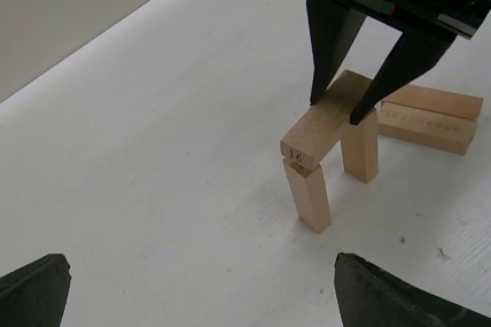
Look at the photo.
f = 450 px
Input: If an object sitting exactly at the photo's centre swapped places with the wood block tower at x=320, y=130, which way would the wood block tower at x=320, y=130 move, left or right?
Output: left
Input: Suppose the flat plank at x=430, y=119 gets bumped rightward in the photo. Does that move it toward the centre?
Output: no
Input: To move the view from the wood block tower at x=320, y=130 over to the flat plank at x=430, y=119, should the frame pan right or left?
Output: right
